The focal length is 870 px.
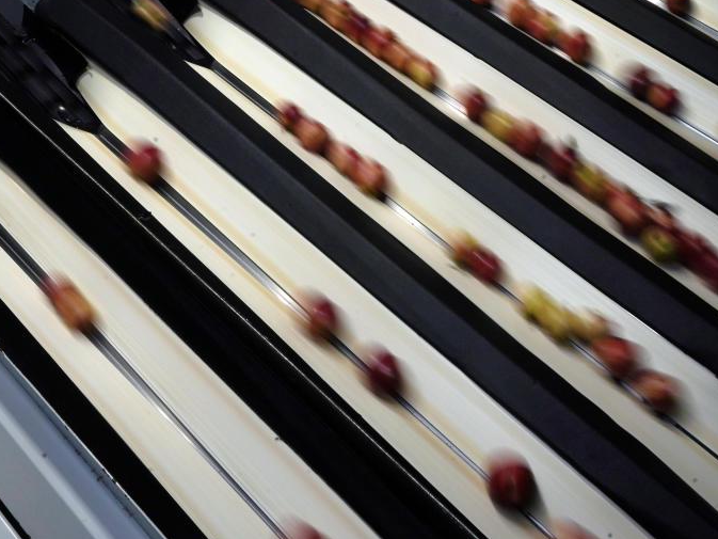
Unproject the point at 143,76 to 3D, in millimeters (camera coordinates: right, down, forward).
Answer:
(-527, -473, 2135)

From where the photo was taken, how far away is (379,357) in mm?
1775

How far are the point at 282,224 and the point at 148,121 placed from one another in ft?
1.49

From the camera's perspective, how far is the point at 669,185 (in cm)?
200

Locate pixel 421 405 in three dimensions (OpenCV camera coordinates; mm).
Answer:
(126, 271, 1751)

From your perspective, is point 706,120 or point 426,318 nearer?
point 426,318

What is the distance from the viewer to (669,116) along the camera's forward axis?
7.05 feet

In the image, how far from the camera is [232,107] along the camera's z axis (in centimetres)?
209

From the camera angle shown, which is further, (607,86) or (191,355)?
(607,86)

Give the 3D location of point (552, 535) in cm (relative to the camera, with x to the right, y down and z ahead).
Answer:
(36, 49, 163)

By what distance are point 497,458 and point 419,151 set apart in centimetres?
75

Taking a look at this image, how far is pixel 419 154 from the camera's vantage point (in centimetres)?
204

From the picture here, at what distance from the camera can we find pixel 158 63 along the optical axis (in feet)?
6.97

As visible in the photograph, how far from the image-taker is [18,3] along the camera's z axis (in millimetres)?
2353

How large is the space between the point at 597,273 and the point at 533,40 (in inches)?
29.3

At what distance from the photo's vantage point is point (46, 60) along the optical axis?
2250 mm

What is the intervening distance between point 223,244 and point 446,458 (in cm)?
67

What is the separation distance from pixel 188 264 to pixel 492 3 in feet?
3.83

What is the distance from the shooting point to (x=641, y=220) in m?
1.94

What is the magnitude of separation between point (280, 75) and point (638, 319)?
3.49 feet

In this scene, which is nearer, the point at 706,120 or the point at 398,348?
the point at 398,348
